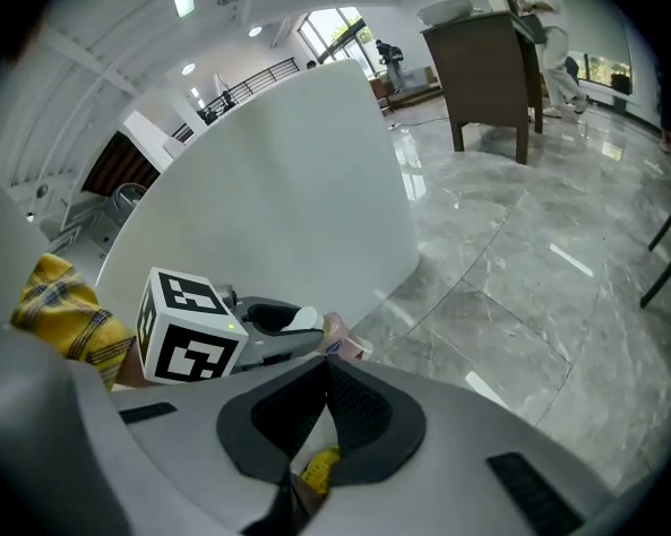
the depth at the bathtub at (292, 174)? Tell me briefly.

Approximately 23cm.

How far do you reckon the bottle at (338, 333) is from the bathtub at (292, 174)? Answer in a sentence.

It's about 24cm.

distance camera the spot at pixel (238, 198)
Tell me briefly.

About 21cm.

Depth of the spot at pixel (478, 249) from the viewer? Tell me briefly.

Looks like 46cm.

